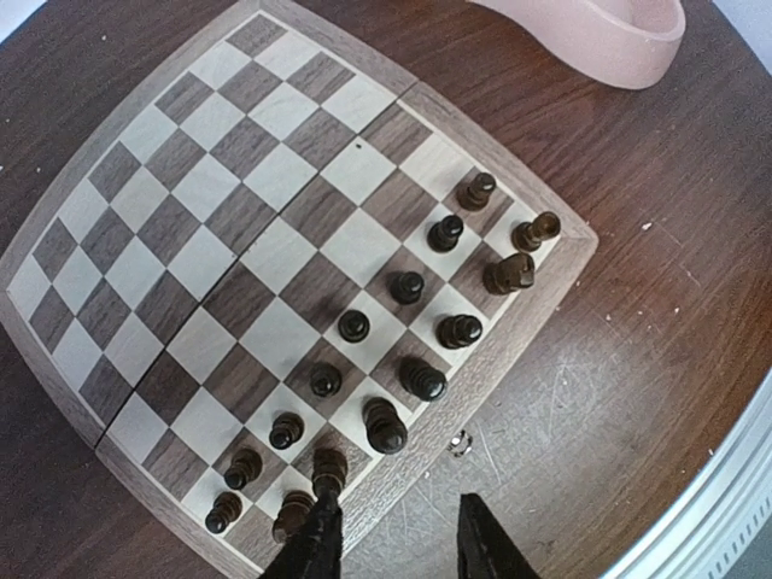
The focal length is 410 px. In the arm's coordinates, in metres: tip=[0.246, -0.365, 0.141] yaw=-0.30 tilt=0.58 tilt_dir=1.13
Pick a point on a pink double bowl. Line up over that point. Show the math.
Pink double bowl: pixel (623, 42)
Where the gripper would land: (386, 456)
Error right in the image ≈ 0.167 m
Error up in the image ≈ 0.258 m
Image right, in the arm's axes = (cos(yaw), sin(yaw)) = (cos(-0.30), sin(-0.30)) = (0.955, -0.296)
Image up, in the arm's axes = (-sin(yaw), cos(yaw)) = (0.296, 0.955)
Move = error right × image right + error up × image up = 0.167 × (0.955, -0.296) + 0.258 × (0.296, 0.955) = (0.236, 0.197) m
Goal = tip + move = (0.246, -0.365) + (0.236, 0.197) = (0.482, -0.168) m
Distance to move = √(0.236² + 0.197²) = 0.307 m
Lined up before moving (within 0.02 m)? 0.307 ≥ 0.02, so no
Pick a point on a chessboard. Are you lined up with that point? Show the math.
Chessboard: pixel (253, 202)
Where the gripper would land: (386, 456)
Error right in the image ≈ -0.070 m
Error up in the image ≈ 0.120 m
Image right, in the arm's axes = (cos(yaw), sin(yaw)) = (cos(-0.30), sin(-0.30)) = (0.955, -0.296)
Image up, in the arm's axes = (-sin(yaw), cos(yaw)) = (0.296, 0.955)
Move = error right × image right + error up × image up = -0.070 × (0.955, -0.296) + 0.120 × (0.296, 0.955) = (-0.031, 0.135) m
Goal = tip + move = (0.246, -0.365) + (-0.031, 0.135) = (0.215, -0.230) m
Distance to move = √((-0.031)² + 0.135²) = 0.139 m
Lined up (within 0.02 m)? 0.139 ≥ 0.02, so no
